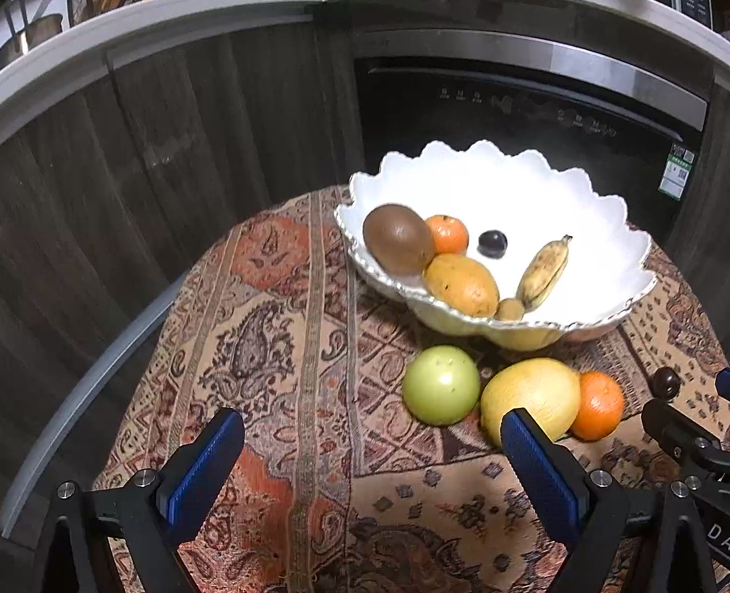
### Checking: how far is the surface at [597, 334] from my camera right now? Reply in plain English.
That's 17.1 centimetres.

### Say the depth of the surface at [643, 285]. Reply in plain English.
17.6 centimetres from the camera.

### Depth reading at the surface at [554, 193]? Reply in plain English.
Roughly 30.9 centimetres.

